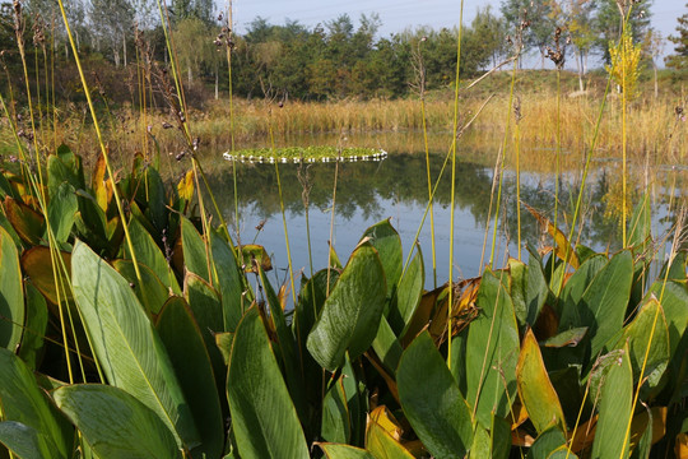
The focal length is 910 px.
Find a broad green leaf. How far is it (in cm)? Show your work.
Location: (128, 341)
Opposite edges: (74, 246), (191, 448)
Apparent size = sqrt((191 - 74)**2 + (448 - 246)**2) = 233 px
Actual size ~ 44.9 cm
Distance = focal length * actual size / apparent size = 910 * 44.9 / 233 = 175.4 cm
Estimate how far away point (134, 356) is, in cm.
174.5
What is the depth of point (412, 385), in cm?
175.7
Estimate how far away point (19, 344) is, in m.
1.876
